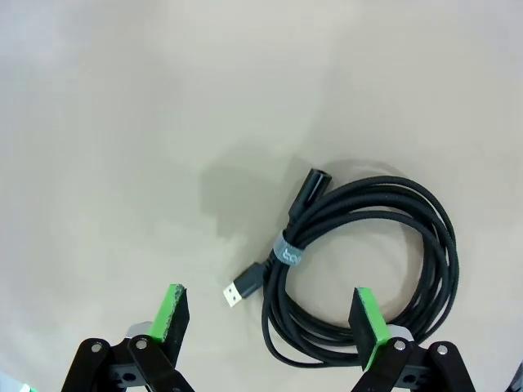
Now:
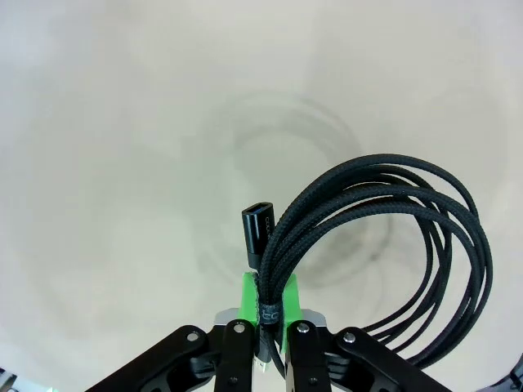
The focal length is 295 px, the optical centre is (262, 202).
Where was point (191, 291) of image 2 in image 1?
[130, 288]
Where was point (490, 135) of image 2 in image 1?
[475, 125]
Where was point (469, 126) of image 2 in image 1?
[447, 114]
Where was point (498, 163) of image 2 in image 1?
[486, 160]
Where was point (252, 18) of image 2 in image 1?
out of view
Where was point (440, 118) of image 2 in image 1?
[409, 102]
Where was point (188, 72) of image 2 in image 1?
[124, 55]
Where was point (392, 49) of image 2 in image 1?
[348, 21]
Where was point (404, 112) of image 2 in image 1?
[363, 93]
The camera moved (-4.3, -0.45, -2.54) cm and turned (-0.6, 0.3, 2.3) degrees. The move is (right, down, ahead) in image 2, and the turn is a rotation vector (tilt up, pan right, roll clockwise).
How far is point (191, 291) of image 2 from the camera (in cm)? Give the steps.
Match in image 1: (130, 288)
Lens distortion: too large to triangulate
Depth ~ 23.5 cm
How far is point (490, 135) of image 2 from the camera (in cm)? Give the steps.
Match in image 1: (475, 125)
Lens distortion: too large to triangulate
Depth ~ 17.5 cm
